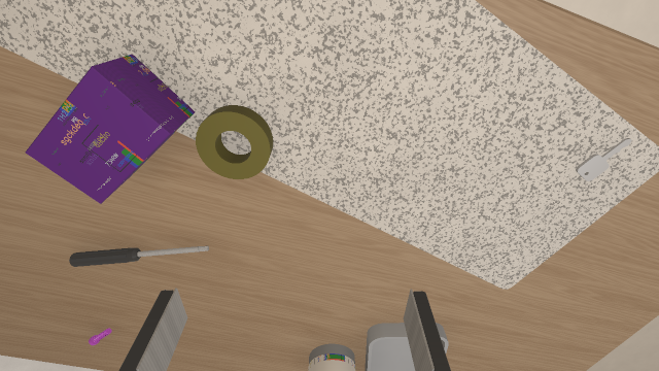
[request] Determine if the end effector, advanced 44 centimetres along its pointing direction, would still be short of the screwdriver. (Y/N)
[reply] N
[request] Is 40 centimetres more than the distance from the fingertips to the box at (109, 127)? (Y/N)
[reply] Y
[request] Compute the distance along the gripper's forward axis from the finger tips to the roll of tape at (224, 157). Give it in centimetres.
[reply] 18.4
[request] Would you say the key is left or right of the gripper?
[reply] right
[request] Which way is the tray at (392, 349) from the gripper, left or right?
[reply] right
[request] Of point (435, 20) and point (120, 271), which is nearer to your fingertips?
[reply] point (435, 20)
